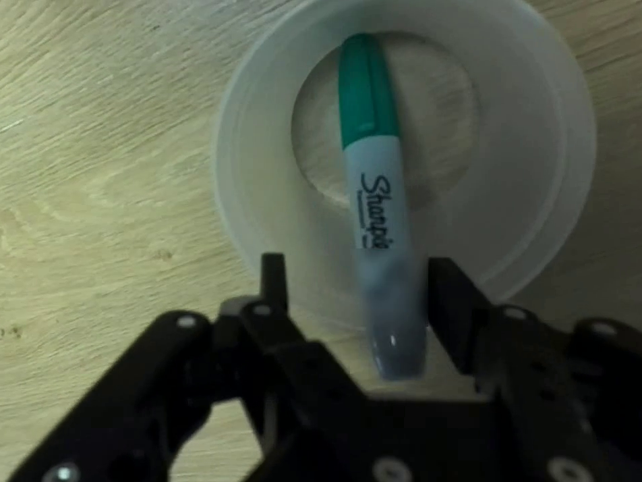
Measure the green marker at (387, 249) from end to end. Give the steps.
Physical size: about 13.7 cm
Edge pixels: (357, 34), (406, 378)
Size in the image = sqrt((406 - 357)^2 + (378 - 34)^2) = 347 px
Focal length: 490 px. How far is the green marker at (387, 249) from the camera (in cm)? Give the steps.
Distance = focal length * physical size / size in the image = 490 * 13.7 / 347 = 19.3 cm
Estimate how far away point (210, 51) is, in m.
0.229
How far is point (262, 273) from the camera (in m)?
0.151
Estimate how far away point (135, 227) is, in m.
0.272
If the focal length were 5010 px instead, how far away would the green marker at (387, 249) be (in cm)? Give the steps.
Distance = focal length * physical size / size in the image = 5010 * 13.7 / 347 = 197.8 cm
